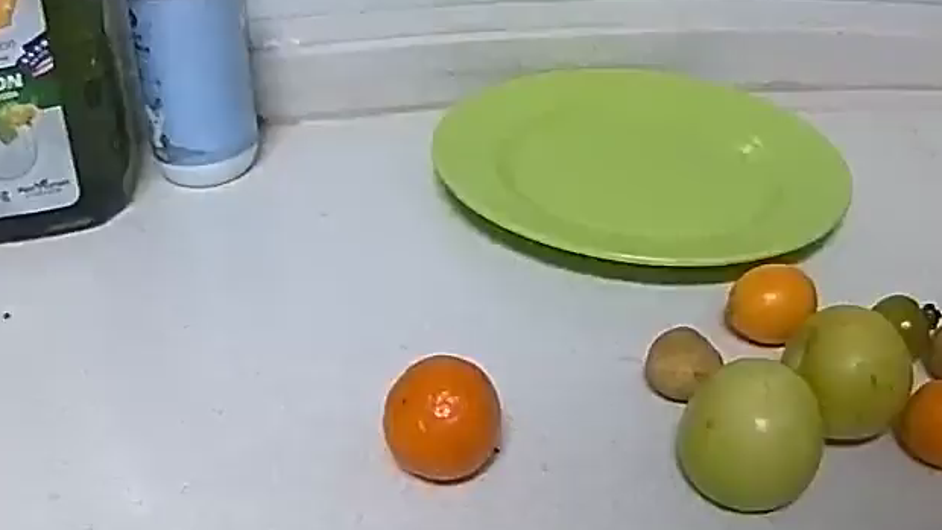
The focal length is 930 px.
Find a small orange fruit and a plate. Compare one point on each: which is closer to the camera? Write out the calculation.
Small orange fruit: pixel (445, 406), depth ≈ 29.5 cm
Plate: pixel (623, 166), depth ≈ 48.3 cm
Comparison: 29.5 < 48.3
Closer to the camera: small orange fruit
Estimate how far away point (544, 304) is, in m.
0.395
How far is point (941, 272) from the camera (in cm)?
40.7
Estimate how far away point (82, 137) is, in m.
0.433
